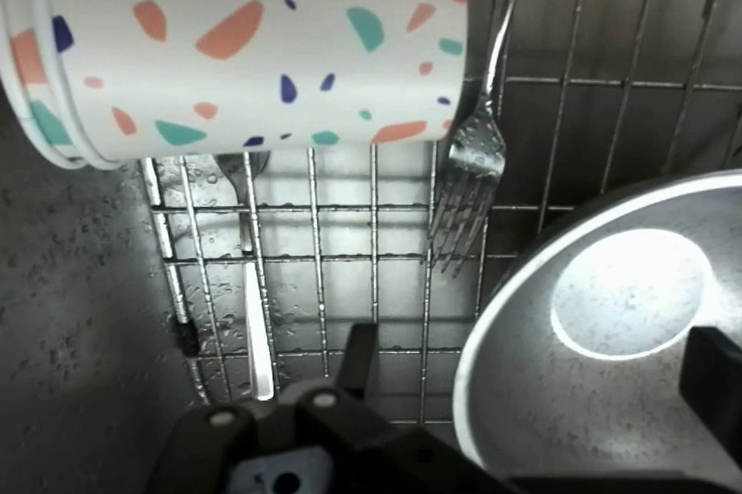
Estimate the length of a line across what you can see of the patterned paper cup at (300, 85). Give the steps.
Real size ~ 12.2 cm
Endpoints: (2, 85), (463, 85)
Apparent size = 463 - 2 = 461 px
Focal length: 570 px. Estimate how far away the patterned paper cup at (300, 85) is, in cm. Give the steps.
Distance from the camera = focal length * real size / apparent size = 570 * 12.2 / 461 = 15.1 cm
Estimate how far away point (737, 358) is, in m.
0.14
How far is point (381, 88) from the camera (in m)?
0.17
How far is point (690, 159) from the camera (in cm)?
26.9
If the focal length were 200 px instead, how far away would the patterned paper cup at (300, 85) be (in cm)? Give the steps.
Distance from the camera = focal length * real size / apparent size = 200 * 12.2 / 461 = 5.3 cm
